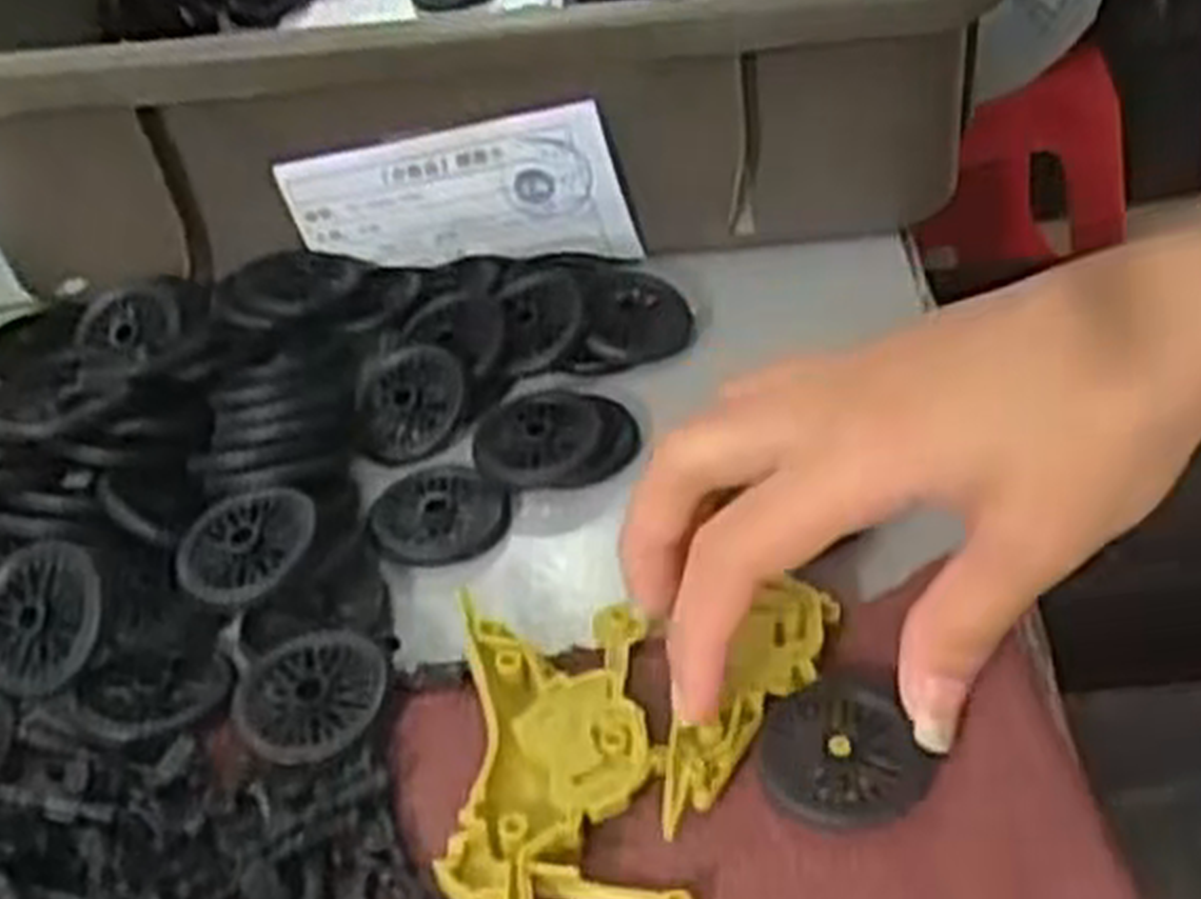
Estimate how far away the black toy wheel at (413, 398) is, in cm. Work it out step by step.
Endpoints: (413, 343), (413, 464)
Real size: about 3.6 cm
Size in the image = 464 - 343 = 121 px
Focal length: about 1450 px
Depth = focal length * real size / size in the image = 1450 * 3.6 / 121 = 43.1 cm
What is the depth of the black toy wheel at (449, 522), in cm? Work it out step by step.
Endpoints: (367, 515), (513, 515)
Real size: about 4.1 cm
Size in the image = 513 - 367 = 146 px
Depth = focal length * real size / size in the image = 1450 * 4.1 / 146 = 40.7 cm
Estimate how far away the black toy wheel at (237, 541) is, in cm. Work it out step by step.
Endpoints: (177, 546), (311, 546)
Real size: about 3.5 cm
Size in the image = 311 - 177 = 134 px
Depth = focal length * real size / size in the image = 1450 * 3.5 / 134 = 37.9 cm
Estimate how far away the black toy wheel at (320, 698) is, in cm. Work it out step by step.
Endpoints: (232, 695), (386, 695)
Real size: about 3.7 cm
Size in the image = 386 - 232 = 154 px
Depth = focal length * real size / size in the image = 1450 * 3.7 / 154 = 34.8 cm
